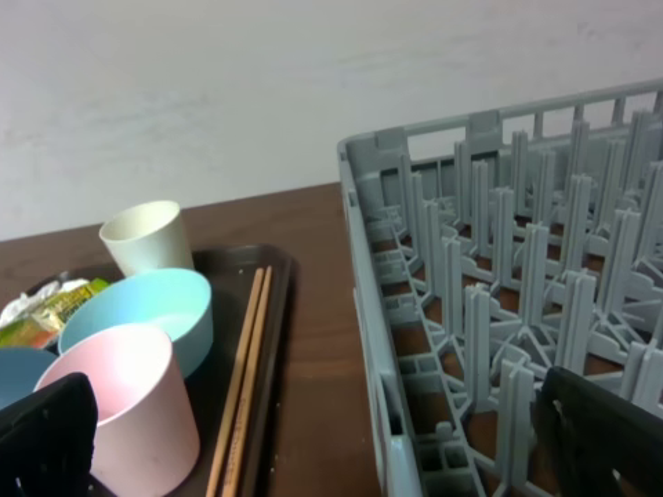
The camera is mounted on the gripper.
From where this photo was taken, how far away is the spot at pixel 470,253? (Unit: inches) about 16.0 inches
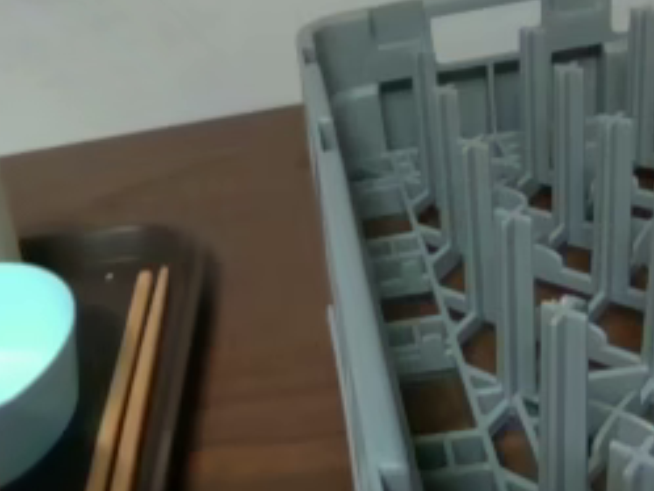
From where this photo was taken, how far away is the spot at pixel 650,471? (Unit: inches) about 8.0 inches
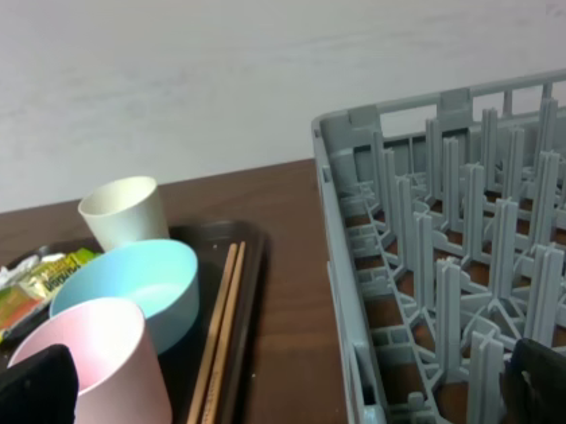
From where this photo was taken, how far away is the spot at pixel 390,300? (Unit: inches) about 13.1 inches
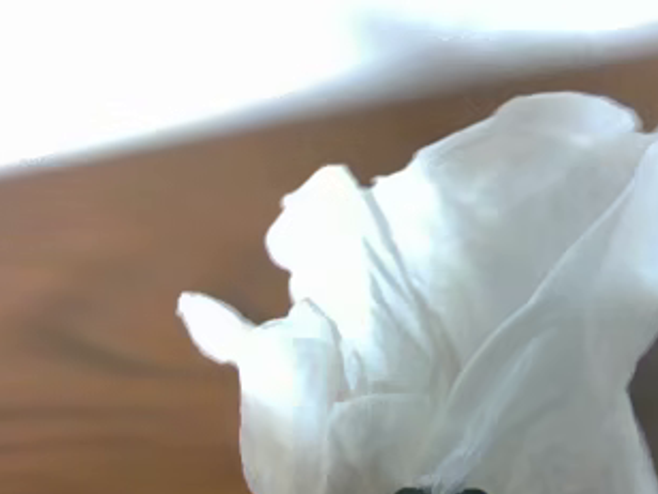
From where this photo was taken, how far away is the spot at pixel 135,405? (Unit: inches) about 12.7 inches
